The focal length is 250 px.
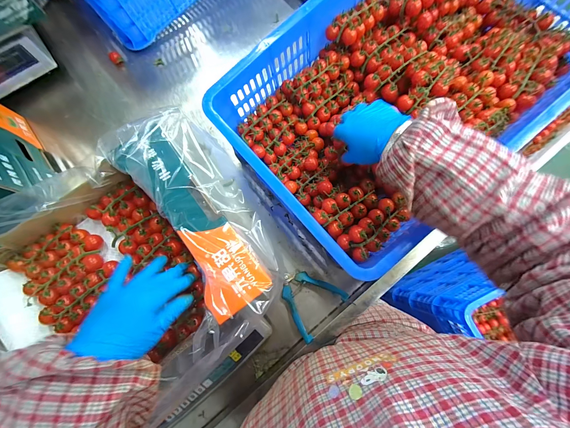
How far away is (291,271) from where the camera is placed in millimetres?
509

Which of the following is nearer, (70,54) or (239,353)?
(239,353)

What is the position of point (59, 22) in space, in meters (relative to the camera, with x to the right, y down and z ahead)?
(-0.604, -0.512, 0.657)

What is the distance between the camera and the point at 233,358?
0.428m

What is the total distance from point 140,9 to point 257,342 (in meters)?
0.759

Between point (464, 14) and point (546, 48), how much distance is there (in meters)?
0.152

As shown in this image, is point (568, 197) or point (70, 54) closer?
point (568, 197)

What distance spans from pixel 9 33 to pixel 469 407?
91.8 centimetres

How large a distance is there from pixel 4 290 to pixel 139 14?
2.002ft

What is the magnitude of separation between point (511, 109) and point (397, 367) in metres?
0.459

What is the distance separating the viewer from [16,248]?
363mm

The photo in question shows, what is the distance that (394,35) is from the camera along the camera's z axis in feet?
1.511

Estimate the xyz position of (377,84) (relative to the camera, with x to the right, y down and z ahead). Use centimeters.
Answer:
(16.6, -23.3, 44.3)

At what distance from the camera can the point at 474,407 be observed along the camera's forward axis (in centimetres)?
14.1

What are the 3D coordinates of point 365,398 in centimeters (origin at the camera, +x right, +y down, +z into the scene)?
(5.5, 12.7, 16.9)

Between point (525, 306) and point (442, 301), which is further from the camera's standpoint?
point (442, 301)

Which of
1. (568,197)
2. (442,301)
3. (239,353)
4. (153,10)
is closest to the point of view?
(568,197)

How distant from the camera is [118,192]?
1.297 ft

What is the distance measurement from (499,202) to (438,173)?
5.8 cm

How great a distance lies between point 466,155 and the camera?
9.70 inches

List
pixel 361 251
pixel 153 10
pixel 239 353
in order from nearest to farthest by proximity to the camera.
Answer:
pixel 361 251 < pixel 239 353 < pixel 153 10

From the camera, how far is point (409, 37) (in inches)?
18.23

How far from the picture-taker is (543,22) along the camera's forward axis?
0.422 m
